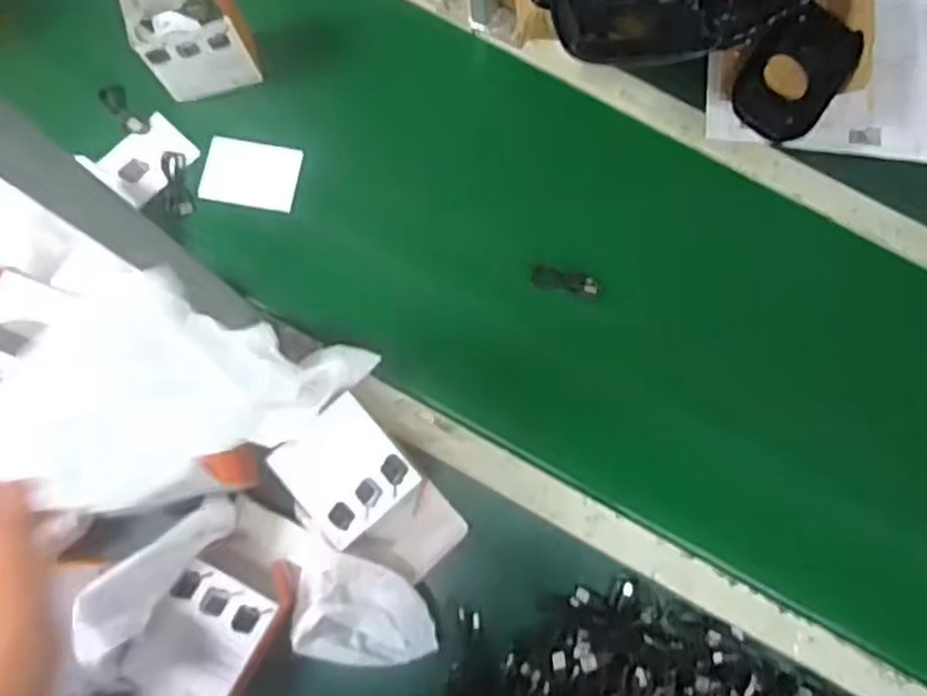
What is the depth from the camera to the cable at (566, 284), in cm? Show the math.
Edges: (530, 274), (603, 290)
Physical span parallel to the image plane: about 8.1 cm
Apparent span = sqrt((603 - 530)^2 + (290 - 274)^2) = 75 px
Focal length: about 770 px
Depth = focal length * physical span / apparent span = 770 * 8.1 / 75 = 83.2 cm
